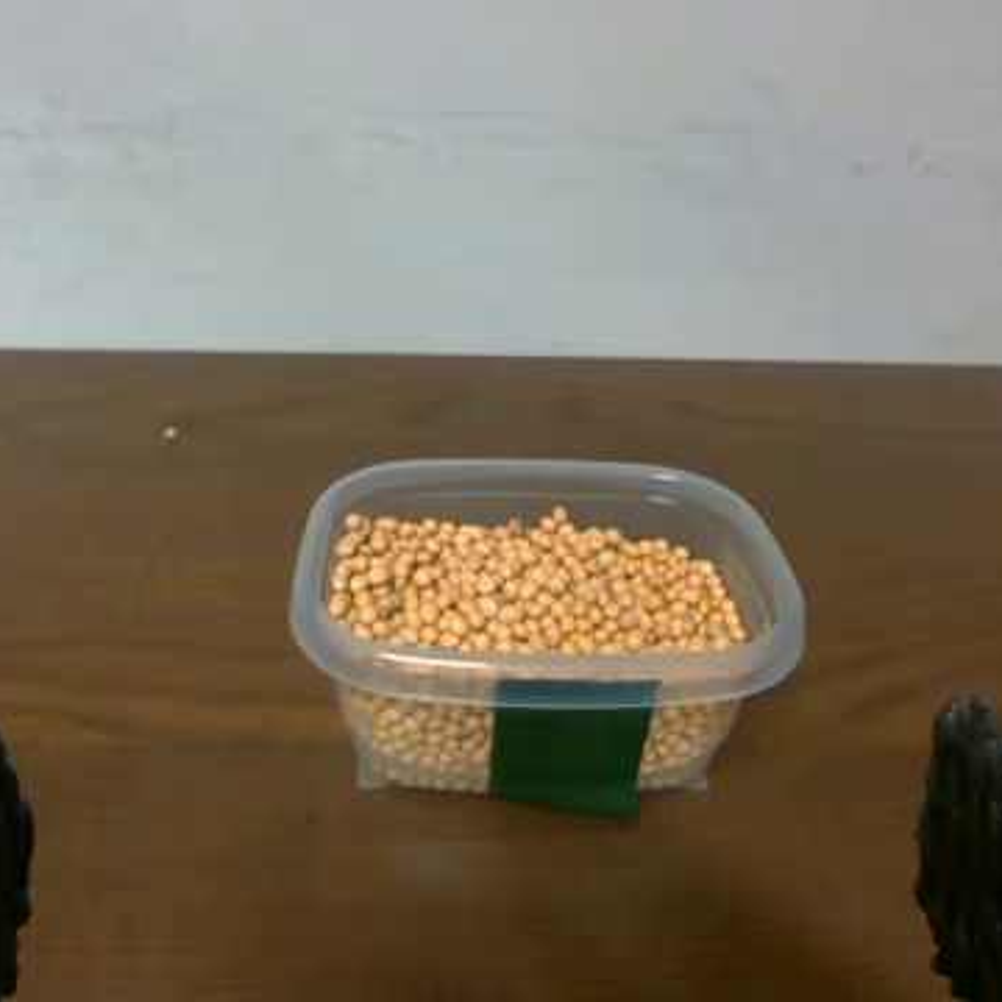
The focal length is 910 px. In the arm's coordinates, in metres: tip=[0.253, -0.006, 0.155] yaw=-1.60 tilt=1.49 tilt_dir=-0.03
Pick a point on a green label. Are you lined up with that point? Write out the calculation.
Green label: at (563, 750)
Where the gripper would land if it went straight down: below the image
Gap right in the image ≈ 0.034 m
Gap up in the image ≈ 0.134 m
Image right, in the arm's axes = (cos(yaw), sin(yaw)) = (cos(-1.60), sin(-1.60)) = (-0.029, -1.000)
Image up, in the arm's axes = (-sin(yaw), cos(yaw)) = (1.000, -0.029)
Move = gap right · image right + gap up · image up = 0.034 · (-0.029, -1.000) + 0.134 · (1.000, -0.029) = (0.133, -0.038) m
Target = tip + move = (0.253, -0.006) + (0.133, -0.038) = (0.386, -0.044) m
Distance to move = √(0.133² + (-0.038)²) = 0.138 m
Lined up (within 0.02 m)? 0.138 ≥ 0.02, so no
